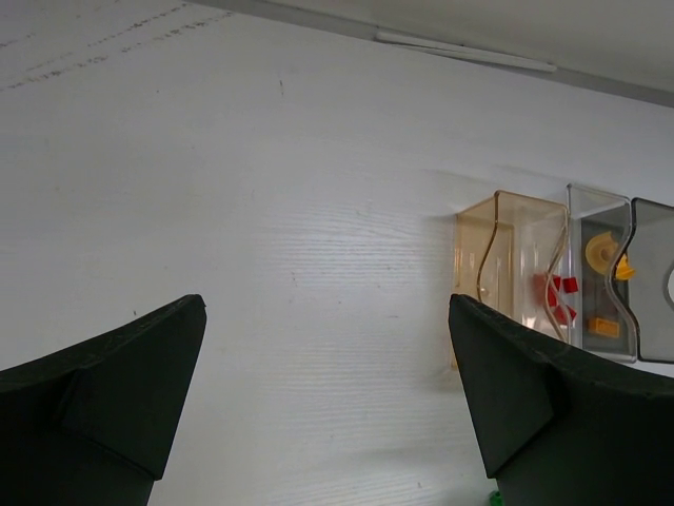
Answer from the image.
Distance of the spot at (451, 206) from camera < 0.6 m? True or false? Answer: true
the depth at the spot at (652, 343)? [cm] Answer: 43.6 cm, roughly.
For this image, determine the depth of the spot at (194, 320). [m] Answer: Looks like 0.141 m.
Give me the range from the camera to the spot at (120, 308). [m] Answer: Maybe 0.305 m.
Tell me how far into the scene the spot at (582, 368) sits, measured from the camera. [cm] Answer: I'd say 7.8 cm.
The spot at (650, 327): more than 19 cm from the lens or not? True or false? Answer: true
